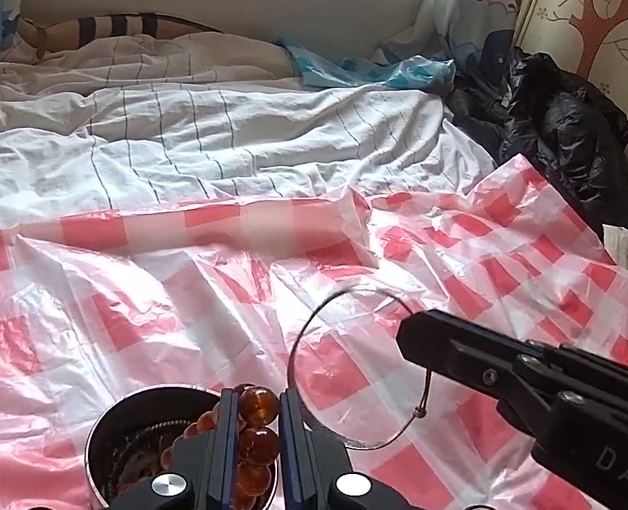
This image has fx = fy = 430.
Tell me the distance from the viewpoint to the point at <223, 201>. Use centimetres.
41.3 centimetres
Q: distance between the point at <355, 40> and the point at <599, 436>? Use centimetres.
130.9 centimetres
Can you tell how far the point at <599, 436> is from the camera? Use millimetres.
77 millimetres
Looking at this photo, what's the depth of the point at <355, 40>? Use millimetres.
1186 millimetres
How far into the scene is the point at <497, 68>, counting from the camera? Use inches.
46.3 inches
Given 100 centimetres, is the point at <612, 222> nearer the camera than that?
yes
